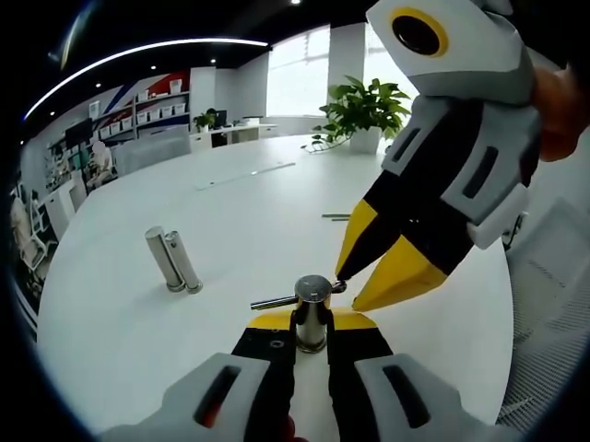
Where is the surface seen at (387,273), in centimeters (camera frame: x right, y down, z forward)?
(3.4, 2.1, 7.7)

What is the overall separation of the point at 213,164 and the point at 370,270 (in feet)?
1.918

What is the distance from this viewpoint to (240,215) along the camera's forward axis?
285 millimetres

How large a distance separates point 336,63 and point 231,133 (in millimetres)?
2432

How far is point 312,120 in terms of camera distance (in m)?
2.961

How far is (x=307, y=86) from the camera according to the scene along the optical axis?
9.243 feet

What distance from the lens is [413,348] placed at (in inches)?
4.59

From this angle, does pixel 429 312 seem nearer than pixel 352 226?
No

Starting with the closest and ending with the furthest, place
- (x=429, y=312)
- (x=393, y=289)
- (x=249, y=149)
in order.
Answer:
1. (x=393, y=289)
2. (x=429, y=312)
3. (x=249, y=149)

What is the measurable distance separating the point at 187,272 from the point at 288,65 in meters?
4.234

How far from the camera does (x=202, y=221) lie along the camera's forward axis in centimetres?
26.6

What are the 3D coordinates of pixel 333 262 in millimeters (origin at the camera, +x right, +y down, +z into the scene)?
(26, 41, 207)

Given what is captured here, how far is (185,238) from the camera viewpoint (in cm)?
22.7

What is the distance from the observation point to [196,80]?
3.346m

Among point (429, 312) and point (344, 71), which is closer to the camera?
point (429, 312)

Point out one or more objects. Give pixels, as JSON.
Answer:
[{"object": "bench", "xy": [138, 350]}, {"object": "cotter pin", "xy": [277, 300]}]

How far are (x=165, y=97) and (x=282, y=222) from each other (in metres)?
5.243

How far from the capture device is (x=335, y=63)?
2194 millimetres
